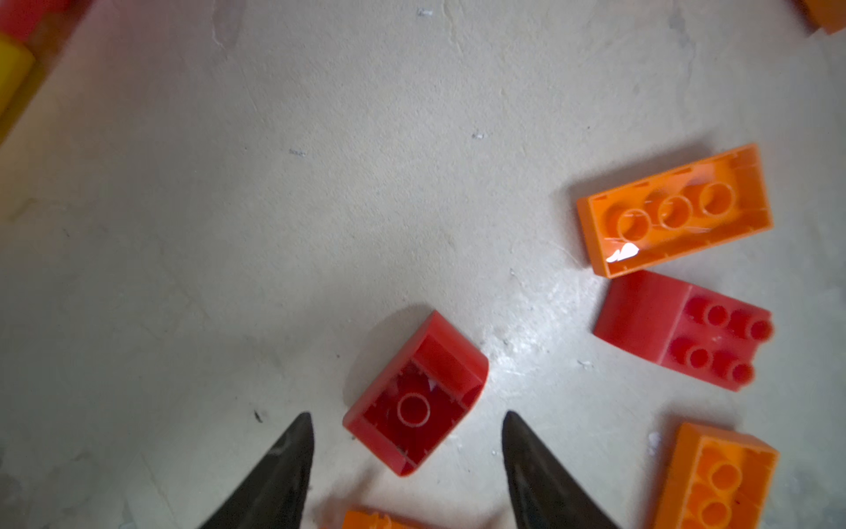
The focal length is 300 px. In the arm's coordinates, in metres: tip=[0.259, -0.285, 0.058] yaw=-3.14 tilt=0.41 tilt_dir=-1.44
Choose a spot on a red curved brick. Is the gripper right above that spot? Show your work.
Red curved brick: pixel (414, 393)
Spot straight below the gripper: (412, 387)
Offset right in the image ≈ 0.001 m
Offset up in the image ≈ -0.001 m
Image right, in the arm's axes = (cos(yaw), sin(yaw)) = (cos(-3.14), sin(-3.14)) = (-1.000, -0.002)
Image up, in the arm's axes = (-sin(yaw), cos(yaw)) = (0.002, -1.000)
Move = offset right × image right + offset up × image up = 0.001 × (-1.000, -0.002) + (-0.001) × (0.002, -1.000) = (-0.001, 0.001) m
Target = tip + move = (0.259, -0.285) + (-0.001, 0.001) = (0.258, -0.284) m
Distance to move = √((-0.001)² + 0.001²) = 0.001 m
Lined up (within 0.02 m)? 0.001 < 0.02, so yes
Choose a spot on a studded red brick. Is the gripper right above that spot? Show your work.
Studded red brick: pixel (682, 329)
Spot straight below the gripper: (412, 387)
Offset right in the image ≈ 0.104 m
Offset up in the image ≈ 0.023 m
Image right, in the arm's axes = (cos(yaw), sin(yaw)) = (cos(-3.14), sin(-3.14)) = (-1.000, -0.002)
Image up, in the arm's axes = (-sin(yaw), cos(yaw)) = (0.002, -1.000)
Move = offset right × image right + offset up × image up = 0.104 × (-1.000, -0.002) + 0.023 × (0.002, -1.000) = (-0.104, -0.023) m
Target = tip + move = (0.259, -0.285) + (-0.104, -0.023) = (0.155, -0.308) m
Distance to move = √((-0.104)² + (-0.023)²) = 0.107 m
Lined up (within 0.02 m)? 0.107 ≥ 0.02, so no
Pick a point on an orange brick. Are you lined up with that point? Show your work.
Orange brick: pixel (673, 210)
Spot straight below the gripper: (412, 387)
Offset right in the image ≈ 0.104 m
Offset up in the image ≈ 0.066 m
Image right, in the arm's axes = (cos(yaw), sin(yaw)) = (cos(-3.14), sin(-3.14)) = (-1.000, -0.002)
Image up, in the arm's axes = (-sin(yaw), cos(yaw)) = (0.002, -1.000)
Move = offset right × image right + offset up × image up = 0.104 × (-1.000, -0.002) + 0.066 × (0.002, -1.000) = (-0.104, -0.066) m
Target = tip + move = (0.259, -0.285) + (-0.104, -0.066) = (0.155, -0.351) m
Distance to move = √((-0.104)² + (-0.066)²) = 0.123 m
Lined up (within 0.02 m)? 0.123 ≥ 0.02, so no
